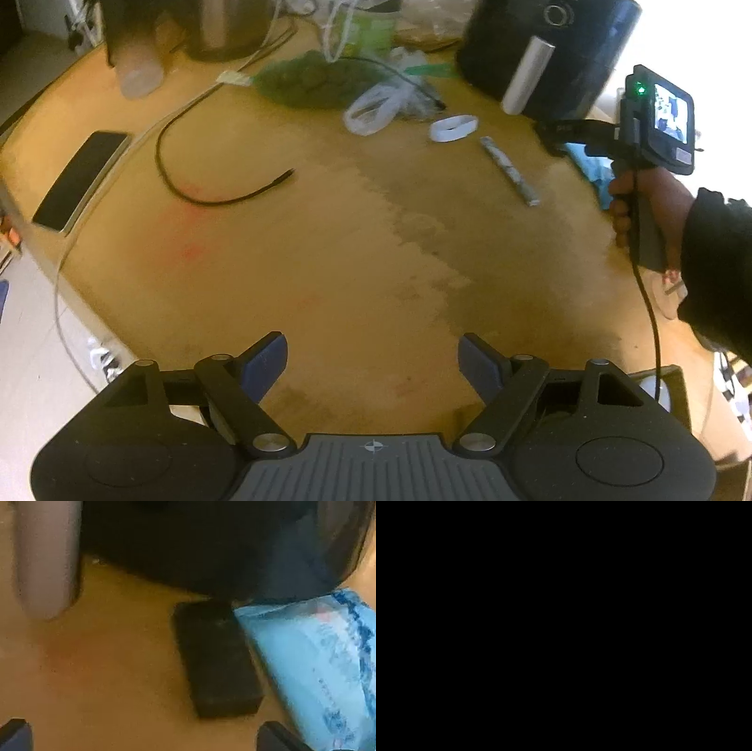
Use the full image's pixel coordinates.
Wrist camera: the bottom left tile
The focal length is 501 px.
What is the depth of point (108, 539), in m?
0.289
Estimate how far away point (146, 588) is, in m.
0.301
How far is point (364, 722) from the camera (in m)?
0.211
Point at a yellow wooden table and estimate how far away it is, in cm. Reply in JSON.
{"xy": [100, 746], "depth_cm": 22.4}
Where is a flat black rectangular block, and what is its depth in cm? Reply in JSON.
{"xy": [218, 663], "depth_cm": 25.0}
